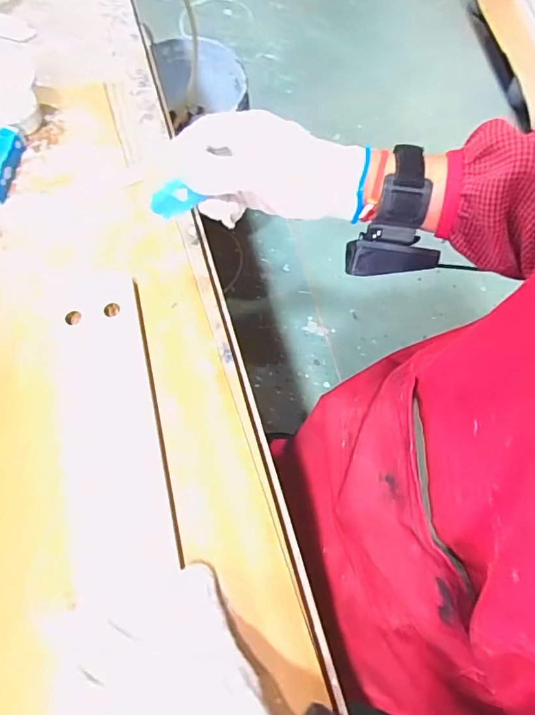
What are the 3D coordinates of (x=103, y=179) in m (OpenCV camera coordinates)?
(-0.159, -0.173, 0.446)

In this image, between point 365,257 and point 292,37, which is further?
point 292,37

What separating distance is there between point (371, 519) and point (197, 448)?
17.3 cm

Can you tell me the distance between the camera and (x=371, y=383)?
0.494m

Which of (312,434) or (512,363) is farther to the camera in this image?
(312,434)

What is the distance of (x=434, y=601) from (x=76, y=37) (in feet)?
2.201

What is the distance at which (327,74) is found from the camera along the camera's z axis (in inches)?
62.40

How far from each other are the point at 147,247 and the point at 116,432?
0.169 meters

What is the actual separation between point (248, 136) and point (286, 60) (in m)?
1.459

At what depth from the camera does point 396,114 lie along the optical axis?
1.591 meters

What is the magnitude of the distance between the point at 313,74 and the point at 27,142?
4.619 feet

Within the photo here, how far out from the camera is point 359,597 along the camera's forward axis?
0.447 metres

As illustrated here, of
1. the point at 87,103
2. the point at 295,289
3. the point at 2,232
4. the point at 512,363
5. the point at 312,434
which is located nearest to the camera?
the point at 512,363

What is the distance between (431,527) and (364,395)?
18.2 centimetres

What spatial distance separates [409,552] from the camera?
38.9 centimetres

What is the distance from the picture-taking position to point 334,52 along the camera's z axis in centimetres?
161.7

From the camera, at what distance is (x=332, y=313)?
1.244 metres

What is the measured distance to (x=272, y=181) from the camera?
13.39 inches

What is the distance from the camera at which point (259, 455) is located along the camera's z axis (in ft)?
1.220

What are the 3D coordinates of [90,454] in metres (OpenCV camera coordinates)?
(-0.136, 0.074, 0.360)

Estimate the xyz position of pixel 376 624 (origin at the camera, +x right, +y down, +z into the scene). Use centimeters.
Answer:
(9.7, 23.8, 42.5)

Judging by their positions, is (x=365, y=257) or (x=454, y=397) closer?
(x=454, y=397)

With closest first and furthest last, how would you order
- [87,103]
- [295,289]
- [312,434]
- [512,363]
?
[512,363], [87,103], [312,434], [295,289]
